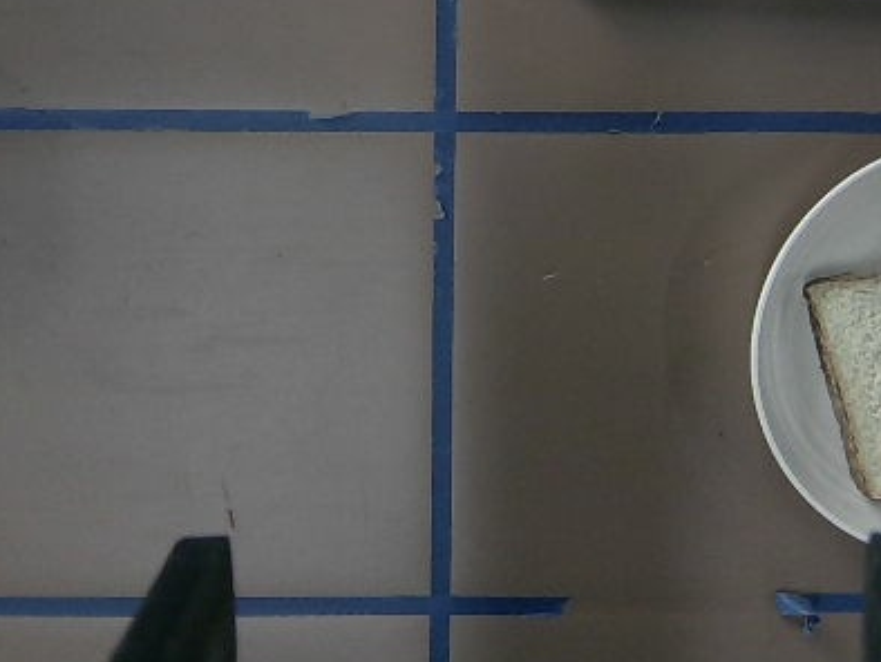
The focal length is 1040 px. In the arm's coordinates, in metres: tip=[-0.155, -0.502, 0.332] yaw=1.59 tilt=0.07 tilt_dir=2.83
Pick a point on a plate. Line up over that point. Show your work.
Plate: pixel (790, 390)
Going straight down, the gripper lands at: (475, 279)
Offset right in the image ≈ 0.148 m
Offset up in the image ≈ -0.056 m
Image right, in the arm's axes = (cos(yaw), sin(yaw)) = (cos(1.59), sin(1.59)) = (-0.019, 1.000)
Image up, in the arm's axes = (-sin(yaw), cos(yaw)) = (-1.000, -0.019)
Move = offset right × image right + offset up × image up = 0.148 × (-0.019, 1.000) + (-0.056) × (-1.000, -0.019) = (0.053, 0.149) m
Target = tip + move = (-0.155, -0.502) + (0.053, 0.149) = (-0.102, -0.353) m
Length of the move = √(0.053² + 0.149²) = 0.158 m
Lined up before moving (within 0.02 m)? 0.158 ≥ 0.02, so no
